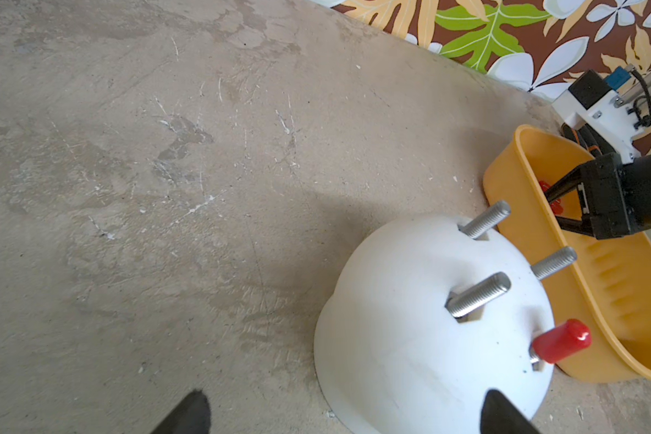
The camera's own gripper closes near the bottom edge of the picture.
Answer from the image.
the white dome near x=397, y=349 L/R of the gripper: right
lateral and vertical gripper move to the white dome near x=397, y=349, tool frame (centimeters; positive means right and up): (2.0, -3.5)
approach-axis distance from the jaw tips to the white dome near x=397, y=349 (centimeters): 5.2
